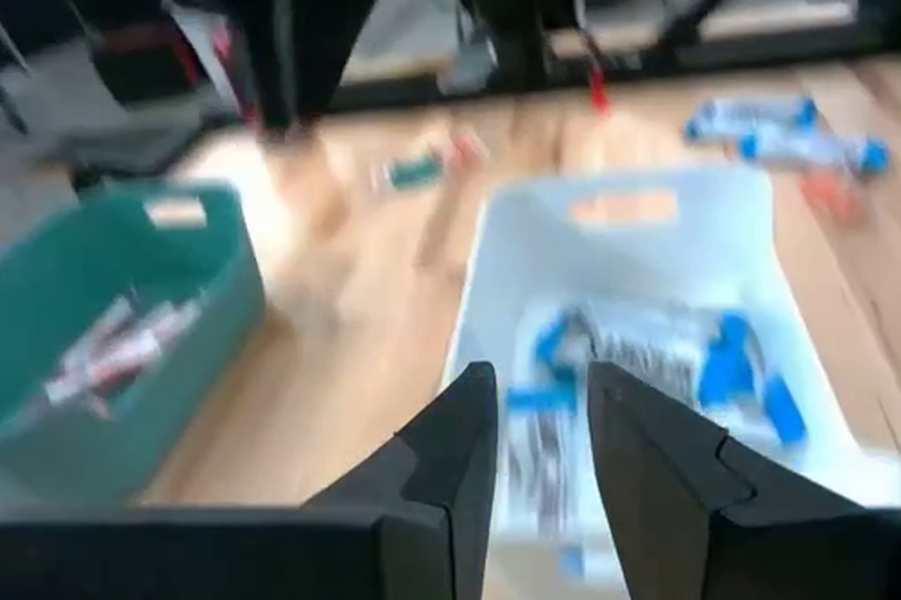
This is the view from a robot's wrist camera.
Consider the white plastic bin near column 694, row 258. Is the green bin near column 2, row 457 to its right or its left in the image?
Left
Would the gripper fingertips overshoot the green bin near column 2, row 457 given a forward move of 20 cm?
Yes
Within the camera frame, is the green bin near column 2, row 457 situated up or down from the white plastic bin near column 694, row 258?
Down
